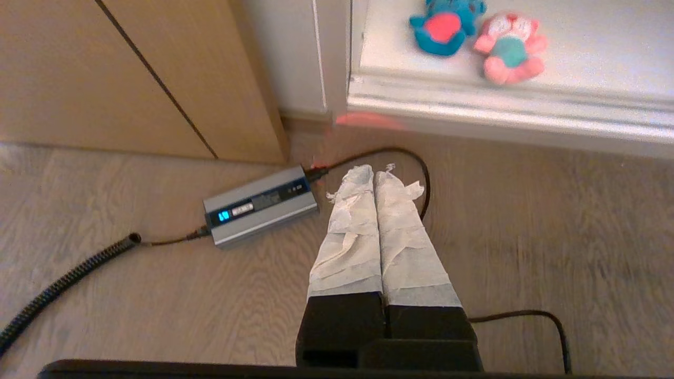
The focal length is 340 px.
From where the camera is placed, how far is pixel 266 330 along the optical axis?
25.35 inches

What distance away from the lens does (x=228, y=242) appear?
0.673m

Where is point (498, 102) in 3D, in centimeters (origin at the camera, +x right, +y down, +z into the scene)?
(34.9, -20.0, 73.6)

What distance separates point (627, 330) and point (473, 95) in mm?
543

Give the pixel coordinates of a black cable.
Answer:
(63, 281)

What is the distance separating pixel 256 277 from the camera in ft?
2.237

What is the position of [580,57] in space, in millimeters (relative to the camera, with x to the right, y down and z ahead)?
(546, -310, 761)

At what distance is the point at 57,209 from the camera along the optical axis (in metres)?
0.747

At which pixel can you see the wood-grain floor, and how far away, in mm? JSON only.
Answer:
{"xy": [526, 231], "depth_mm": 701}

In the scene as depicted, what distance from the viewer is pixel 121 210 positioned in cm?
74.2

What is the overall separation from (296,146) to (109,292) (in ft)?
1.613

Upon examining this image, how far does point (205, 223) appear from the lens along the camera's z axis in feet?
2.385

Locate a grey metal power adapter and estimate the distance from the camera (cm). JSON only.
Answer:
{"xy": [261, 205], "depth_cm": 68.9}

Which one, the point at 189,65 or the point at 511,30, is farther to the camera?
the point at 511,30

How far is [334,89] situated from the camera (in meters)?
0.701

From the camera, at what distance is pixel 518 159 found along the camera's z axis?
0.761 metres

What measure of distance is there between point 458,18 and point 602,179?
47.1 cm

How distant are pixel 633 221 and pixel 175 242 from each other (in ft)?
3.149
